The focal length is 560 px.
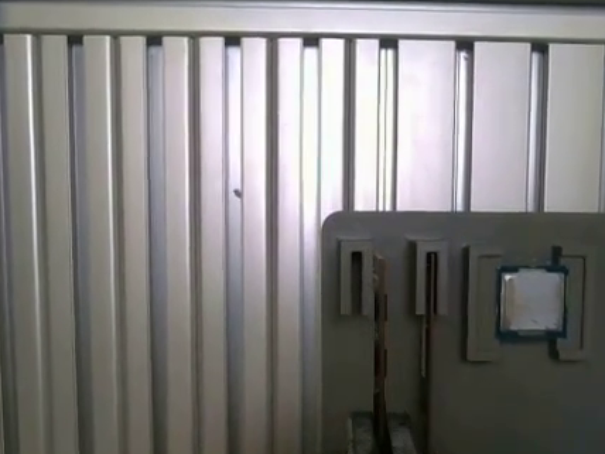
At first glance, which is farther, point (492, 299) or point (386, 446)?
point (492, 299)

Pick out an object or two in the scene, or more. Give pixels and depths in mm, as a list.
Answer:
- CPU chip [532, 300]: 268 mm
- grey parts tray [451, 399]: 280 mm

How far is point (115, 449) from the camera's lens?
0.294 m

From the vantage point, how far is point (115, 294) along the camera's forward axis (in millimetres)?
295

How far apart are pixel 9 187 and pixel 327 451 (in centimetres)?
21.4

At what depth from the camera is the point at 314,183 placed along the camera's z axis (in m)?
0.292

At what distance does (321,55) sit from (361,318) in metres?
0.136

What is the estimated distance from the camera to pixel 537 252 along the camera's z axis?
277mm

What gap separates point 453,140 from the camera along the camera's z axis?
0.951ft

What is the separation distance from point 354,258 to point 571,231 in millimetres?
115

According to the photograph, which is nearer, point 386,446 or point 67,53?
point 386,446

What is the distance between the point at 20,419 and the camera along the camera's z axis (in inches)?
11.65

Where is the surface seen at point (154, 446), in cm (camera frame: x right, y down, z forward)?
(-7.9, 11.7, 29.4)

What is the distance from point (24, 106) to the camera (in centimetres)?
29.7

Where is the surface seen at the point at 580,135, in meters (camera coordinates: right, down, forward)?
(0.145, -0.048, 0.287)

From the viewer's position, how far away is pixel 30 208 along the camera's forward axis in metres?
0.297

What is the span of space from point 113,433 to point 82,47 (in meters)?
0.201

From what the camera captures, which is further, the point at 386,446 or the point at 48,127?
the point at 48,127
